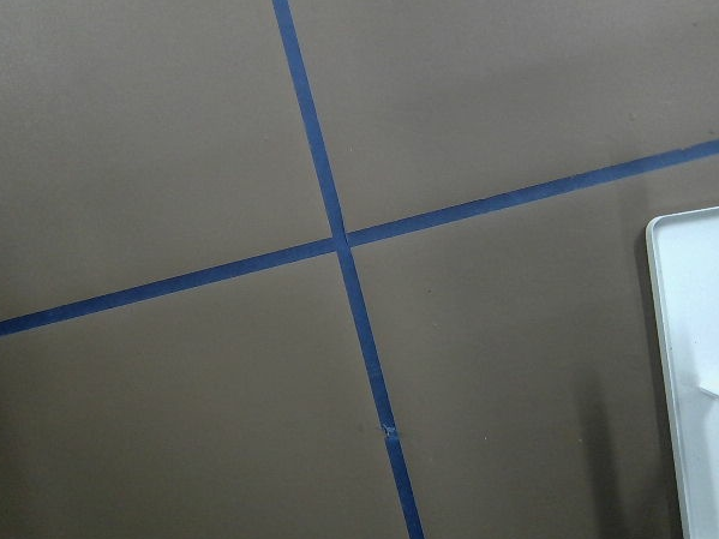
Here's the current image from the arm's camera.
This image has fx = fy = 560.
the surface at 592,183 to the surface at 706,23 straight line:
126 mm
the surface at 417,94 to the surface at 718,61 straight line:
198 mm
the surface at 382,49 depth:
366 mm
